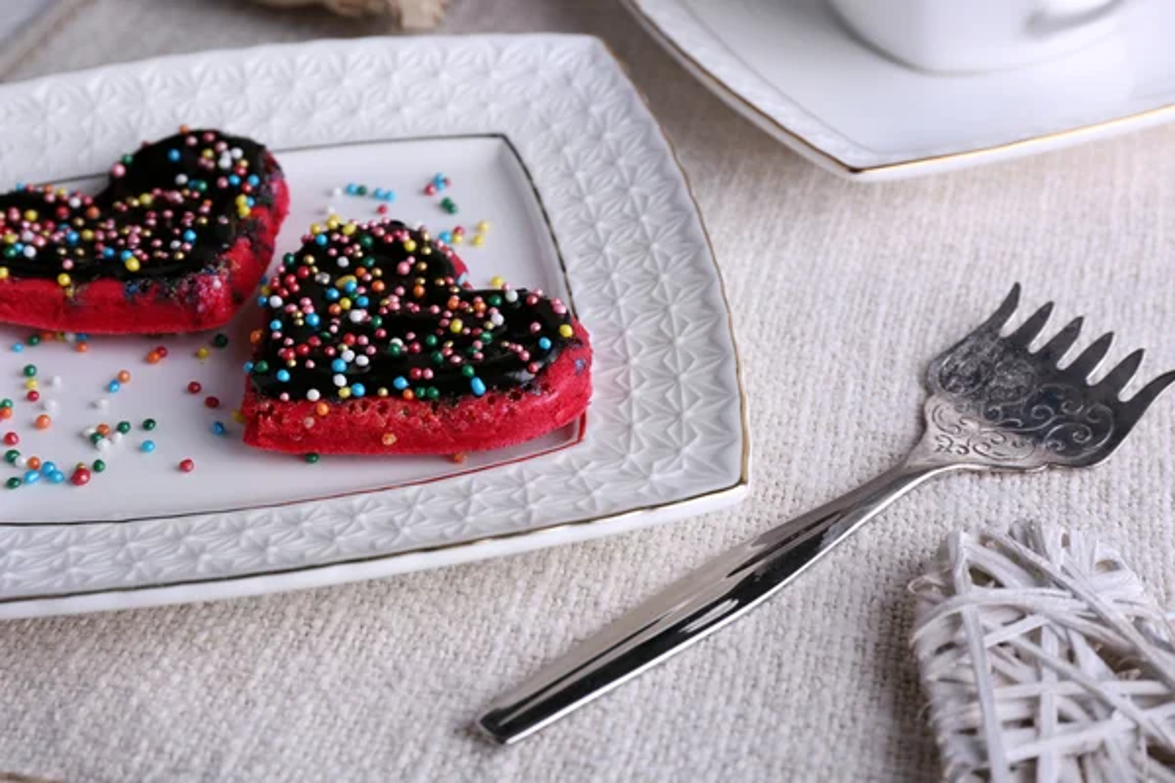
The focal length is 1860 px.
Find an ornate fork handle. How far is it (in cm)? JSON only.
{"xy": [694, 605], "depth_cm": 33.0}
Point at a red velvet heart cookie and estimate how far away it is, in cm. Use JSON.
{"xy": [408, 351], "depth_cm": 35.4}
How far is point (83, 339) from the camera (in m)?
0.375
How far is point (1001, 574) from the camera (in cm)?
32.5
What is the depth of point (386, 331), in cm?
36.0
